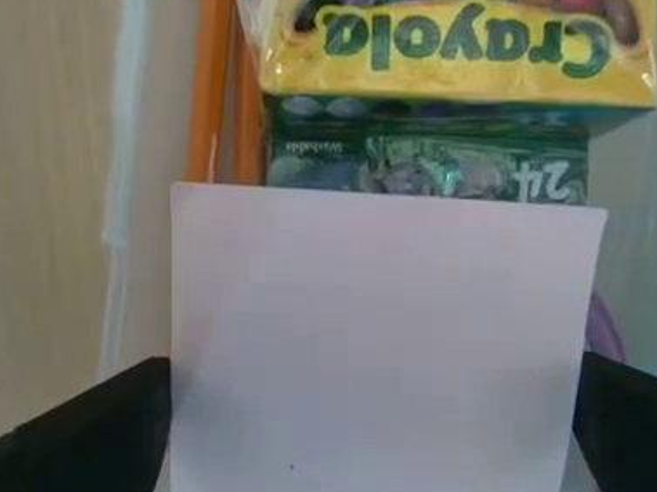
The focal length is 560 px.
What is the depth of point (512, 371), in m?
0.104
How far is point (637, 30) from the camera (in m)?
0.098
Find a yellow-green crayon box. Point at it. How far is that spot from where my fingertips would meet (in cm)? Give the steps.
Where the fingertips would meet: pixel (372, 388), depth ≈ 10.9 cm
Yellow-green crayon box: pixel (526, 49), depth ≈ 9.7 cm
Forward = object depth - fingertip depth = 9.7 - 10.9 = -1.2 cm
Right of the fingertips ≈ 2.6 cm
Down from the fingertips ≈ -6.1 cm
Total distance = √(forward² + right² + down²) = √((-1.2)² + 2.6² + (-6.1)²) = 6.7 cm
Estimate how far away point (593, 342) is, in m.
0.134
